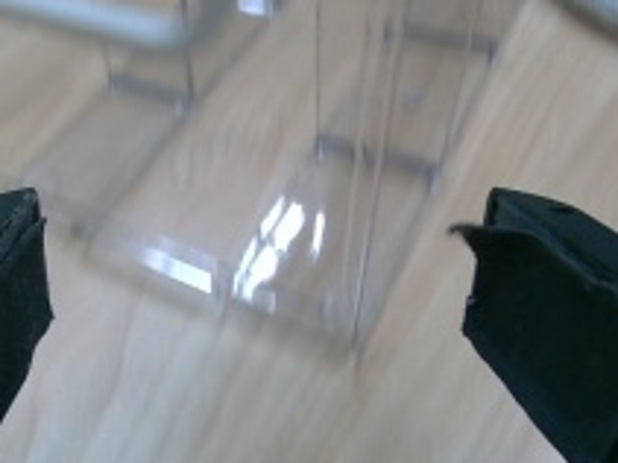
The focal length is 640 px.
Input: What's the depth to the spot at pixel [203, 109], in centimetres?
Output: ~26.1cm
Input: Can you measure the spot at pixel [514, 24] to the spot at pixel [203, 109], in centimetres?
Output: ~14.4cm
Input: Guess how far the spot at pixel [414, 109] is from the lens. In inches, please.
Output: ~10.3in
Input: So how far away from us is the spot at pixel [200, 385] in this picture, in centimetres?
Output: ~18.3cm
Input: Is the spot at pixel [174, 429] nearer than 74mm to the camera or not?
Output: No
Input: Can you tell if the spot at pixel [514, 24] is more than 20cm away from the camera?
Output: Yes
